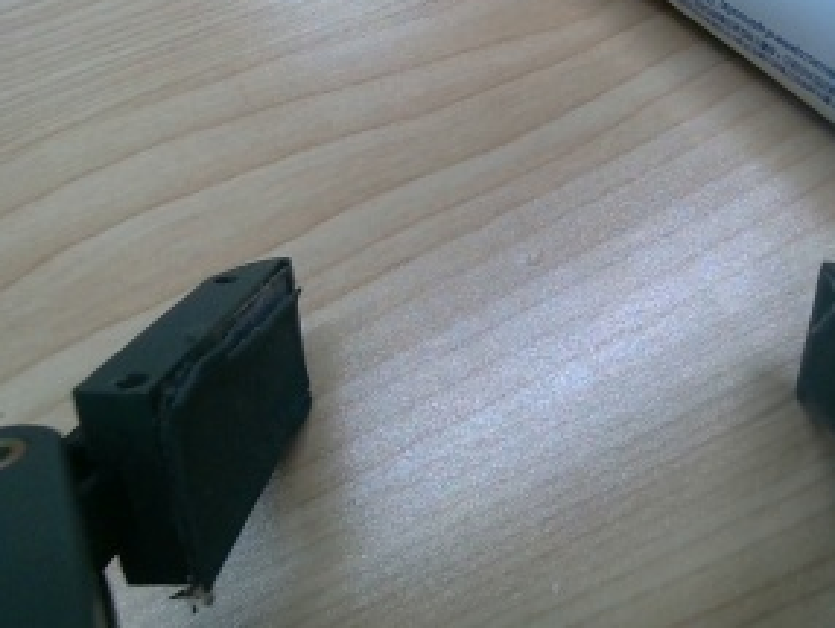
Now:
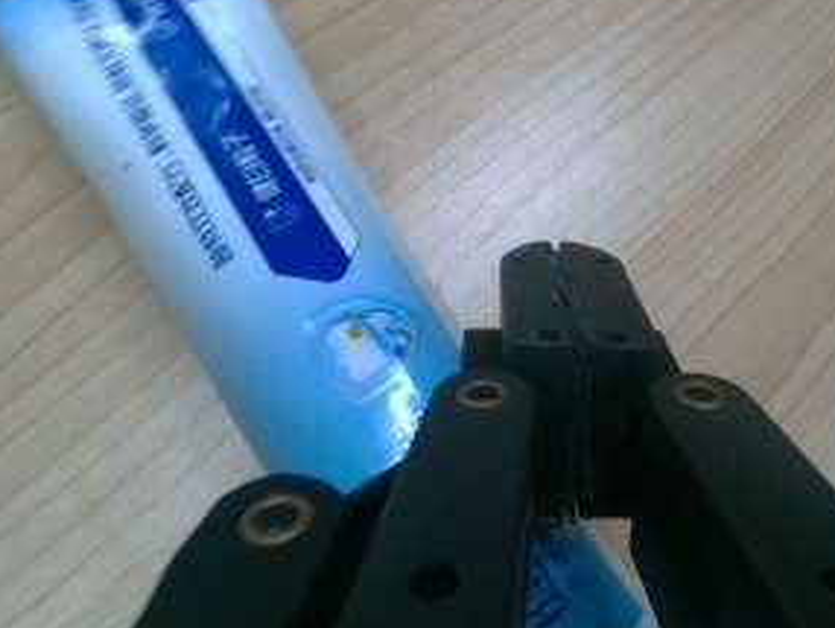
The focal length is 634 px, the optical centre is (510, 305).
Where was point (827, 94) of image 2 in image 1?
out of view
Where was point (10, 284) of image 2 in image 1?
[600, 76]
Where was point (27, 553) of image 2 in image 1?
[617, 286]
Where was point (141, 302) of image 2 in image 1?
[709, 111]
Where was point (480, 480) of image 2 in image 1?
on the gripper
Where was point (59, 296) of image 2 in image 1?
[640, 93]
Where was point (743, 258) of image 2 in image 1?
out of view
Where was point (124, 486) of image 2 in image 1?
[698, 254]
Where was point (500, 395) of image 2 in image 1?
on the gripper
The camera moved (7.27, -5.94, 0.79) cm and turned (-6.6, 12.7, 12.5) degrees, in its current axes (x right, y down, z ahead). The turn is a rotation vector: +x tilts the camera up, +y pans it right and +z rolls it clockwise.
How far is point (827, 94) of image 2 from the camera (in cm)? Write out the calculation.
Same point in image 1: out of view, so can't triangulate
Estimated depth: about 16.0 cm
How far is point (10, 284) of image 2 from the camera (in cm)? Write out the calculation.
Same point in image 1: (600, 76)
Lens distortion: small
With the camera's turn undone = (600, 76) rotated by (6.6, -12.7, -12.5) degrees = (398, -10)
Disparity in x = 398 - 10 = 388 px
Pixels from centre = 398 - 510 = -112 px
Depth = (focal length * move right - pixels from centre * move ahead) / disparity = (634 * 7.27 - (-112) * 0.79) / 388 = (4609.18 - (-88.48)) / 388 = 4697.66 / 388 = 12.1 cm
